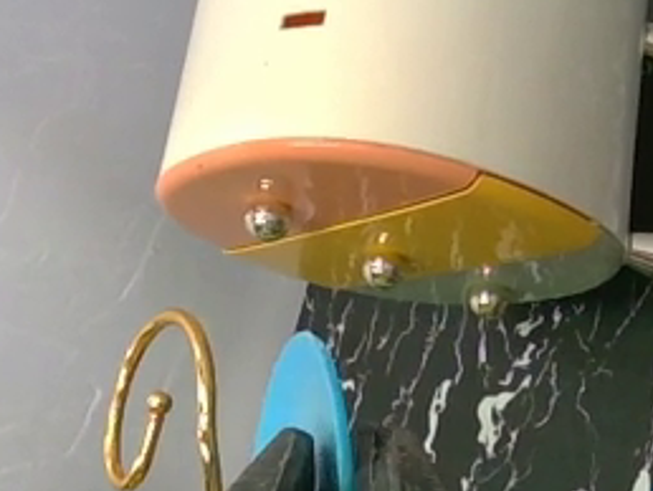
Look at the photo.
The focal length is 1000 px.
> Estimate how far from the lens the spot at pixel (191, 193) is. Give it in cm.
about 49.6 centimeters
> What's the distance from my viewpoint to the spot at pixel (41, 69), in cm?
about 74.3 centimeters
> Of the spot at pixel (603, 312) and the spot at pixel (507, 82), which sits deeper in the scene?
the spot at pixel (603, 312)
